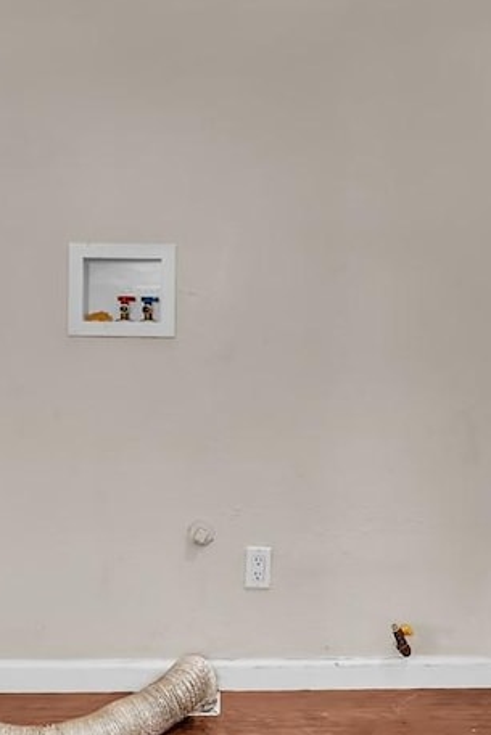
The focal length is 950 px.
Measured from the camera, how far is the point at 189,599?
2.69 m

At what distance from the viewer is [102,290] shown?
263cm

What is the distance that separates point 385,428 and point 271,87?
3.27 feet

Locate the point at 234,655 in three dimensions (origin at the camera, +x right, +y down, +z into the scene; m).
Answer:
(-0.03, 0.79, 2.70)

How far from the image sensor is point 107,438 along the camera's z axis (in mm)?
2650

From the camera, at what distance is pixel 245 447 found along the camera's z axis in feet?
8.73

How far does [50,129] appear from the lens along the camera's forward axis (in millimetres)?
2562

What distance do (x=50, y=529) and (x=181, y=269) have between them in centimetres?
81

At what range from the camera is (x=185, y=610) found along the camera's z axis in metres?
2.69

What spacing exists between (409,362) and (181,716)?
1101 mm

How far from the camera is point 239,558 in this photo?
2.68 m

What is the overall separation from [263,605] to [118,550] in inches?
16.9

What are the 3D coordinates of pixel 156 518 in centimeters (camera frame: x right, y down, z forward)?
(-25, 41, 267)

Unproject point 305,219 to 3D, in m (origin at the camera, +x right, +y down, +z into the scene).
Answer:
(0.16, -0.41, 2.61)

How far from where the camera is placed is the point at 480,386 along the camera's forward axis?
2.67 metres

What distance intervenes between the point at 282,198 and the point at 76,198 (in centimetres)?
57

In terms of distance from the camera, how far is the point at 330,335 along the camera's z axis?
2642 millimetres

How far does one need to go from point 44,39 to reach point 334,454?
1.39 metres
